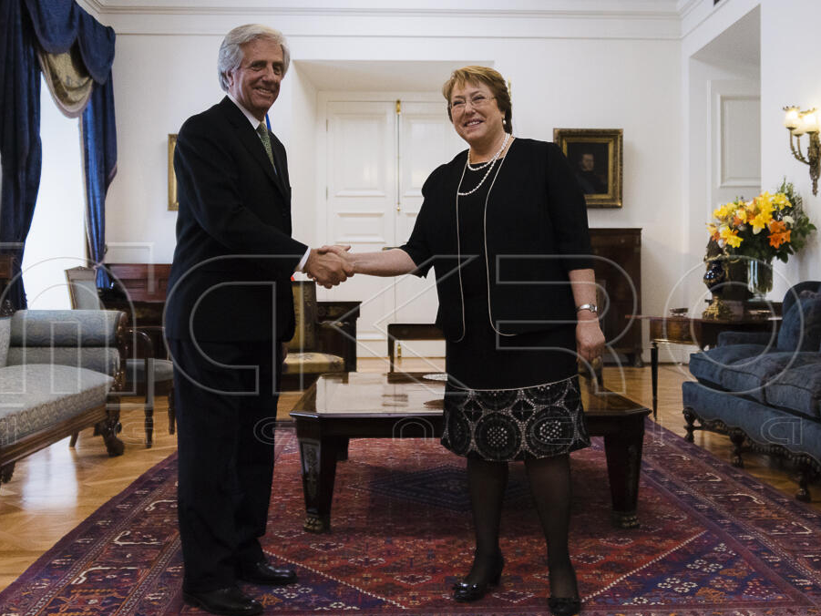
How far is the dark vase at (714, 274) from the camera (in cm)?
471.1
